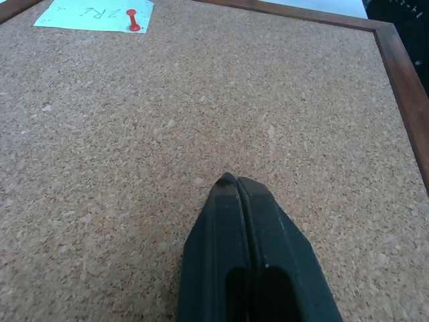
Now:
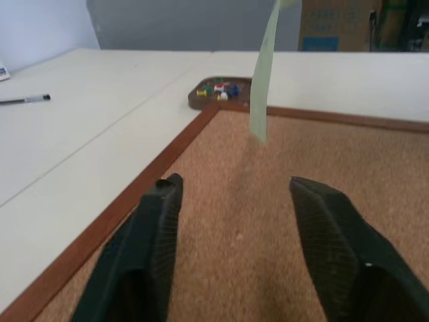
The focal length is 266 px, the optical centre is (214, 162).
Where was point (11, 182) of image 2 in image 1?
out of view
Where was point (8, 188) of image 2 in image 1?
out of view
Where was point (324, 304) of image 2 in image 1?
on the gripper
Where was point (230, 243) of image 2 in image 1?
[32, 115]
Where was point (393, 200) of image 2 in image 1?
[238, 74]
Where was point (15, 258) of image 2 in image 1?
out of view
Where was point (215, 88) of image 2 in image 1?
out of view
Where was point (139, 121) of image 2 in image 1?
out of view
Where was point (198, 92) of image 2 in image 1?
out of view
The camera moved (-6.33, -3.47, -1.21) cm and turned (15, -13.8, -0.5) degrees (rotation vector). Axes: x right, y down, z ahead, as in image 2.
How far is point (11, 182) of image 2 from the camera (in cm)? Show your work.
Match in image 1: out of view, so can't triangulate
Estimated depth ≈ 24.8 cm
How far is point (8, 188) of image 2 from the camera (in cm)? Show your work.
Match in image 1: out of view, so can't triangulate
Estimated depth ≈ 24.1 cm
